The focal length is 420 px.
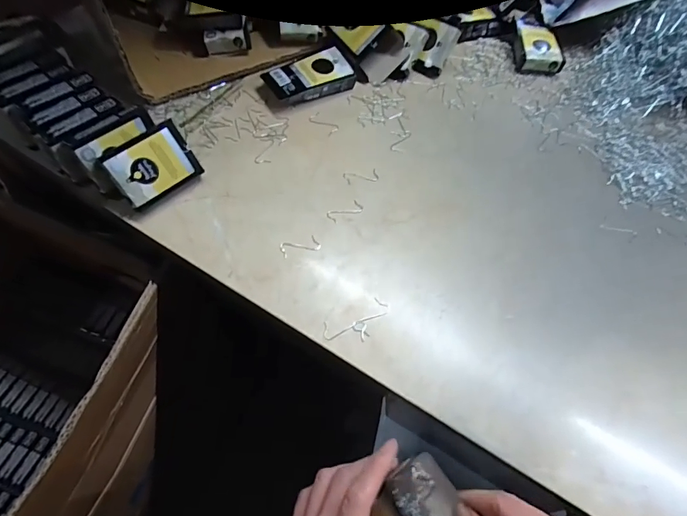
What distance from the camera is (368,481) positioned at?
0.886 feet

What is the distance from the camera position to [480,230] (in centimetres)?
40.4

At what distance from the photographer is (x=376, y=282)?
0.366 m

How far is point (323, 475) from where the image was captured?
12.09 inches

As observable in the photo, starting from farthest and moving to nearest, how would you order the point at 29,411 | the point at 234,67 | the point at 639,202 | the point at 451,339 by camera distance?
the point at 29,411
the point at 234,67
the point at 639,202
the point at 451,339

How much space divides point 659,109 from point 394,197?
366 mm

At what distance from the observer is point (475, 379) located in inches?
13.04

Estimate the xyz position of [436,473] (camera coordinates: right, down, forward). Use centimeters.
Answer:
(6.6, 15.2, 29.2)

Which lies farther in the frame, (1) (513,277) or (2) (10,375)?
(2) (10,375)

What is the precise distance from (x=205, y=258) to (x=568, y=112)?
0.450 meters

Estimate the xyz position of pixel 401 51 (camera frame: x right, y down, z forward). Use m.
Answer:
(0.069, -0.245, 0.493)

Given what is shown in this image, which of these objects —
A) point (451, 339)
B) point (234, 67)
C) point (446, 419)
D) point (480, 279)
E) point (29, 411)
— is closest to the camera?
point (446, 419)

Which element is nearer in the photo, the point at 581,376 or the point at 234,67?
the point at 581,376

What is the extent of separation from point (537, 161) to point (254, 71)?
0.340m

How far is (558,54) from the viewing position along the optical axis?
51.8 centimetres

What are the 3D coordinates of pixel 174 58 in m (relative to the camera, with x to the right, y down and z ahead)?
(-0.201, -0.236, 0.493)

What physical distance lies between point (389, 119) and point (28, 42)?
371mm

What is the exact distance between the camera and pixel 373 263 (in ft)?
1.234

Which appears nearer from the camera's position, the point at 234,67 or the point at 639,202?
the point at 639,202

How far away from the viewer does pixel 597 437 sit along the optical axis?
315 millimetres

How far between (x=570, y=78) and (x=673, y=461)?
442 millimetres

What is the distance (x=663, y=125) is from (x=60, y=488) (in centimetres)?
73.0

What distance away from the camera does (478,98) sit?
0.501 meters
